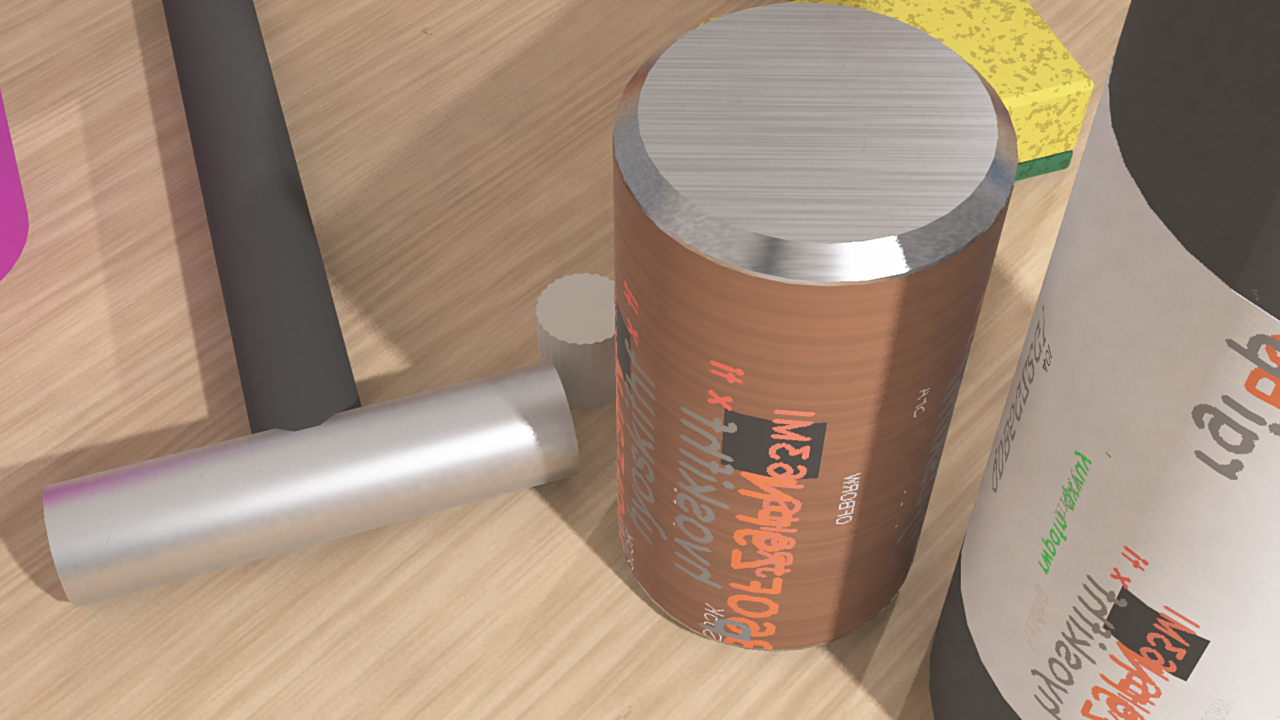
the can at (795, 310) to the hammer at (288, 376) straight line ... 14 centimetres
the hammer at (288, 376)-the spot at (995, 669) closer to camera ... the spot at (995, 669)
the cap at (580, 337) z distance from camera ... 34 centimetres
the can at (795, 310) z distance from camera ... 23 centimetres
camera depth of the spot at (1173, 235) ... 18 centimetres
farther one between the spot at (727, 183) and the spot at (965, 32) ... the spot at (965, 32)
